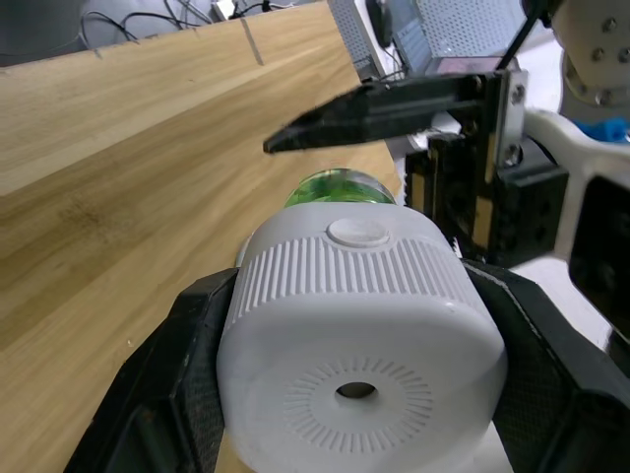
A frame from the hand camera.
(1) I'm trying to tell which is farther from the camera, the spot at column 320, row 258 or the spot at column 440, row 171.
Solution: The spot at column 440, row 171
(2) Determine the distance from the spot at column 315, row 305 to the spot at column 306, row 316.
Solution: About 0.1 inches
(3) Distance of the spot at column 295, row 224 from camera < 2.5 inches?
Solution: No
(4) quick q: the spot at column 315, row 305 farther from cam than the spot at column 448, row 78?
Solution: No
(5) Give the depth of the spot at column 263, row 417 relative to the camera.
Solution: About 3.0 inches
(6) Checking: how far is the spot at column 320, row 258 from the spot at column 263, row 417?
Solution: About 1.4 inches
